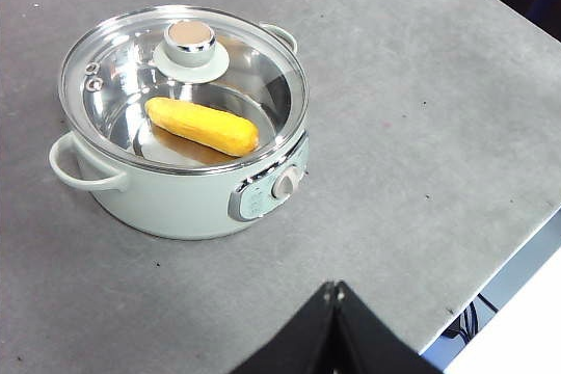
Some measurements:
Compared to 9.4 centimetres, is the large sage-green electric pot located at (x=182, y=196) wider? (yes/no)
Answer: Yes.
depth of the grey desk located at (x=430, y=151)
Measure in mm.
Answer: Approximately 685 millimetres.
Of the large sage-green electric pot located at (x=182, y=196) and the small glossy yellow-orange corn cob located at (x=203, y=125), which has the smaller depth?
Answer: The large sage-green electric pot.
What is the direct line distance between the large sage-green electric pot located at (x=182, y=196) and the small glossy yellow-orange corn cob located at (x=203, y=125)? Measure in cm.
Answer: Approximately 11.6 centimetres.
